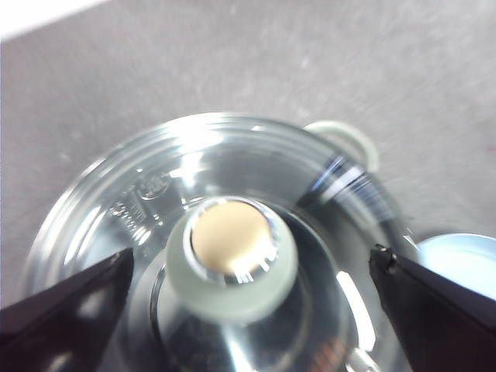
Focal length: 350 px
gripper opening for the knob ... 4 cm
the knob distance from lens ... 17 cm
